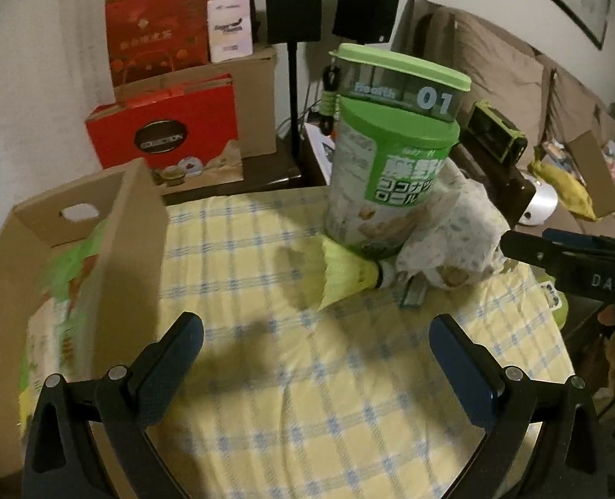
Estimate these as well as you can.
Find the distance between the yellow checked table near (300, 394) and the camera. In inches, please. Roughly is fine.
Close to 7 inches.
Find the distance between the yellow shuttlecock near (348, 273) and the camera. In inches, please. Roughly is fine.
Close to 8 inches.
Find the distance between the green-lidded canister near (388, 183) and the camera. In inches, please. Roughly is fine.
Close to 8 inches.
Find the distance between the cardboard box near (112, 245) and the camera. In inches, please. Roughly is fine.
Close to 6 inches.
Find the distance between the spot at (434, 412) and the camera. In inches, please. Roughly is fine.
Close to 7 inches.
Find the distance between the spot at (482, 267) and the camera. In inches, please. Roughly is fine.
Close to 8 inches.
